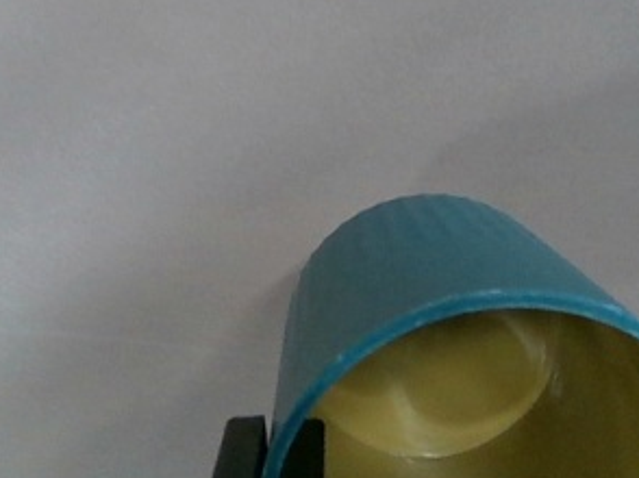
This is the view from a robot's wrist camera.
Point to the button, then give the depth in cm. I can't spot any button.
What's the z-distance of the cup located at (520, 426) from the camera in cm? about 21.9 cm
